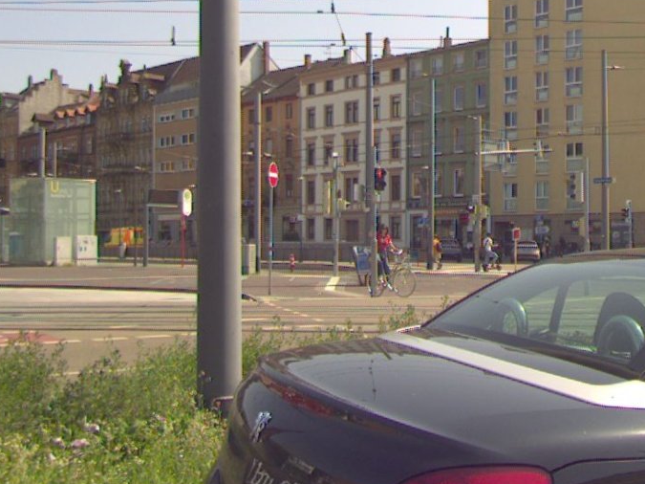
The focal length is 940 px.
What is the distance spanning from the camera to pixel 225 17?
611 cm

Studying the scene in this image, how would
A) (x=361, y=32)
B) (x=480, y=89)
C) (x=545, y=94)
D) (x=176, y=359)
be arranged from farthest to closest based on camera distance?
(x=480, y=89) → (x=545, y=94) → (x=361, y=32) → (x=176, y=359)

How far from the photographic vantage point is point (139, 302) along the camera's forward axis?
779 inches

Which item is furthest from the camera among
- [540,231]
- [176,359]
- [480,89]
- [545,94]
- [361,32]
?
[480,89]

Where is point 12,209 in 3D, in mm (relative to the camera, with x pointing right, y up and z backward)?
(-15603, 1598, -49525)

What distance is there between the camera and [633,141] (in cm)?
6441

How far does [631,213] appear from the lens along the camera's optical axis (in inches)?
2548

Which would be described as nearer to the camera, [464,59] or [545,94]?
[545,94]

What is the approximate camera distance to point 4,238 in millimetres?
49795

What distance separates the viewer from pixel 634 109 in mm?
64334

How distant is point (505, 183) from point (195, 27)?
6877cm

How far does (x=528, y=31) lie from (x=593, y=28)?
19.2 ft

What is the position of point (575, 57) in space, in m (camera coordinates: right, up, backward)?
(18.83, 13.12, -68.10)

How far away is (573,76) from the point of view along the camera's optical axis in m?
68.2

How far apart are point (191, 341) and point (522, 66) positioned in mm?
68899

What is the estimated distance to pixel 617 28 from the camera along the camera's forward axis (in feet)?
214

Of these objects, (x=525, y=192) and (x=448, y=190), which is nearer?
(x=525, y=192)

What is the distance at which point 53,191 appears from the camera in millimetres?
47968

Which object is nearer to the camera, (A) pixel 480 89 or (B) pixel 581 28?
(B) pixel 581 28

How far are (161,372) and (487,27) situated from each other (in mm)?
70194

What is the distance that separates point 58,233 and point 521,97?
38.7m

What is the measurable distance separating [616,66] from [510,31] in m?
10.2

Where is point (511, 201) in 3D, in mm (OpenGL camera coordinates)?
(14866, 3030, -72348)
